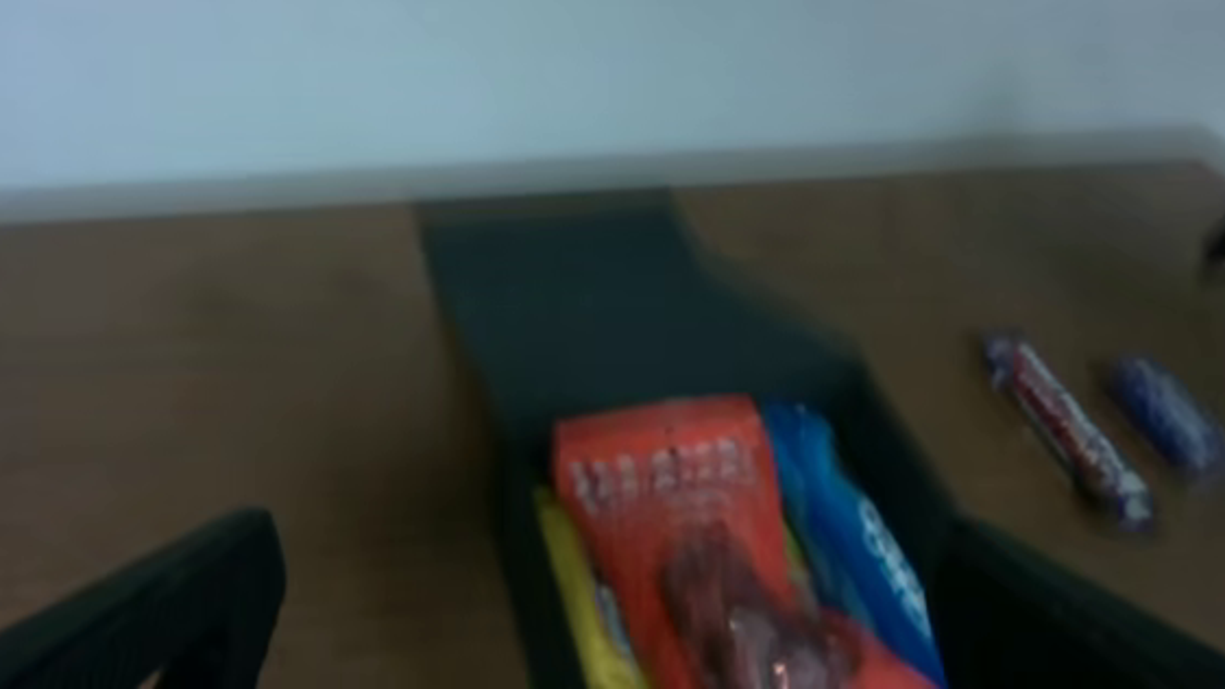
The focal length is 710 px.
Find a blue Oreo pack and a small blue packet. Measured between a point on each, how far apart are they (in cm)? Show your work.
Blue Oreo pack: pixel (864, 572), depth ≈ 33.2 cm
Small blue packet: pixel (1173, 424), depth ≈ 47.0 cm
Difference in the image plane ≈ 26.5 cm
Depth difference = 47.0 - 33.2 = 13.8 cm
Distance = √(difference in the image plane² + depth difference²) = √(26.5² + 13.8²) = 29.9 cm
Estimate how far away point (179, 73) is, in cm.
44.5
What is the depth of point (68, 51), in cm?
41.8
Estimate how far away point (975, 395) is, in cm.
48.0
